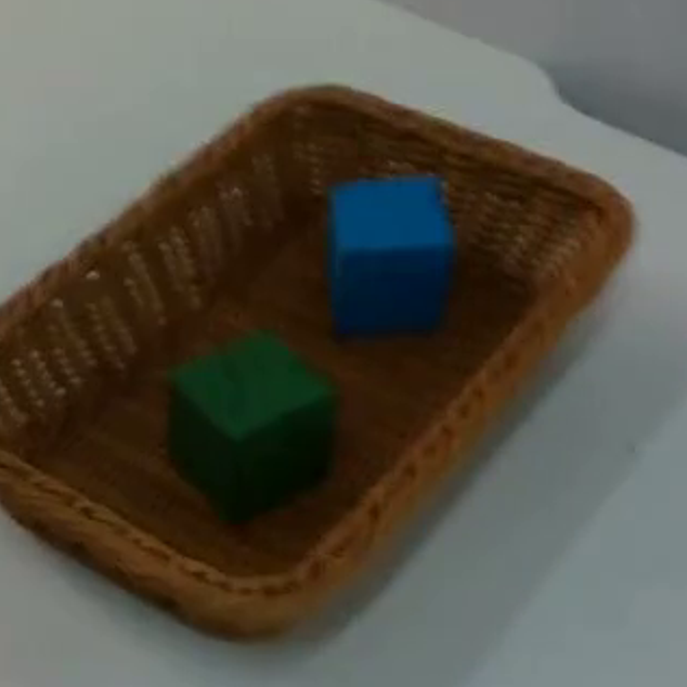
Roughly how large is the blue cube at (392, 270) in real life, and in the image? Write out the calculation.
Physical size ≈ 6.9 cm
Edges: (392, 178), (392, 332)
Size in the image = 332 − 178 = 154 px
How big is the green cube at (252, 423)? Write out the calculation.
Physical size ≈ 6.7 cm
Edges: (217, 352), (290, 498)
Size in the image = √((290 − 217)² + (498 − 352)²) = 163 px
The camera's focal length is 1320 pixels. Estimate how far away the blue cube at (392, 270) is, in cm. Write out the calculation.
Distance = focal length × physical size / size in the image = 1320 × 6.9 / 154 = 59.1 cm
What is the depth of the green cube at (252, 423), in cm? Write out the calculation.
Distance = focal length × physical size / size in the image = 1320 × 6.7 / 163 = 54.3 cm
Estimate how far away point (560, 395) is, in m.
0.596
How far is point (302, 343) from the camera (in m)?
0.609
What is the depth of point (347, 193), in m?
0.597
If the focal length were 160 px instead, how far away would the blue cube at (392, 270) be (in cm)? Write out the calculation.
Distance = focal length × physical size / size in the image = 160 × 6.9 / 154 = 7.2 cm
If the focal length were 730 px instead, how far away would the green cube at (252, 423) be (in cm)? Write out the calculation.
Distance = focal length × physical size / size in the image = 730 × 6.7 / 163 = 30.0 cm
